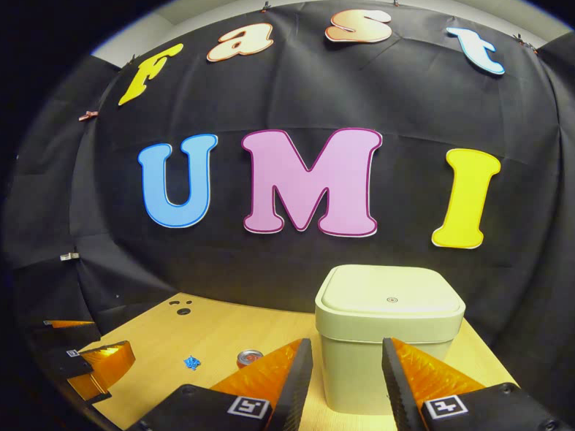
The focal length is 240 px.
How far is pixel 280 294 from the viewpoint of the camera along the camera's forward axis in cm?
68.6

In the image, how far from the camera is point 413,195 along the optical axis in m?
0.504

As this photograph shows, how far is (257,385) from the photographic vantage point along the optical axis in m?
0.081

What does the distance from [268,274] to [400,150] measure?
524 millimetres

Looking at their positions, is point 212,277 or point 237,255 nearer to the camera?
point 237,255

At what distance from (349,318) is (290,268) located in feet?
1.367

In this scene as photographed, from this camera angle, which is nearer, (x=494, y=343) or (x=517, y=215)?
(x=517, y=215)

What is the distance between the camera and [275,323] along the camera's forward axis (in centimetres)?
64.0

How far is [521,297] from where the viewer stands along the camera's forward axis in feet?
1.392

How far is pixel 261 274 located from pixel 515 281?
31.74 inches

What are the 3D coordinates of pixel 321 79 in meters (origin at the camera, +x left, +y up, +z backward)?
(-0.058, 0.405, -0.513)

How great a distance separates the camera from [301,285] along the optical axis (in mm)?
652

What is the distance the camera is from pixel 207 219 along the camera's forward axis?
67.0 centimetres

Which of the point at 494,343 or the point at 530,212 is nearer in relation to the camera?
the point at 530,212

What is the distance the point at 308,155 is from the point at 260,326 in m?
0.557

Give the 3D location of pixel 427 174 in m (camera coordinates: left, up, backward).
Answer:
(-0.324, 0.123, -0.483)

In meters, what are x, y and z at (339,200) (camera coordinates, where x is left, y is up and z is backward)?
(-0.124, 0.042, -0.557)

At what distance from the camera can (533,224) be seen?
395 millimetres

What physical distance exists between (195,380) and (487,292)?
856 millimetres

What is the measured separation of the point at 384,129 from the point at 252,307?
735mm

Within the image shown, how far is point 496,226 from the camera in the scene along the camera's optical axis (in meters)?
0.443
